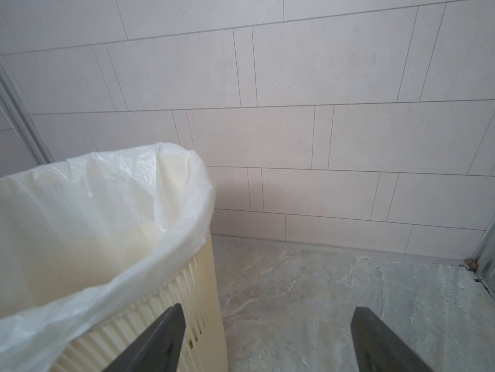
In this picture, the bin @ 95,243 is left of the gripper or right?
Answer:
left
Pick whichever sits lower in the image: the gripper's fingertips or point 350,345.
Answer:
point 350,345
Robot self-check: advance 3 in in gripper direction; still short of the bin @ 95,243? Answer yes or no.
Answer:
yes
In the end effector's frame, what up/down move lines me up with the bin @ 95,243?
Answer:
down by 4.2 in
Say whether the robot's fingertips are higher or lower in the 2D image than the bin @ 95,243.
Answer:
lower
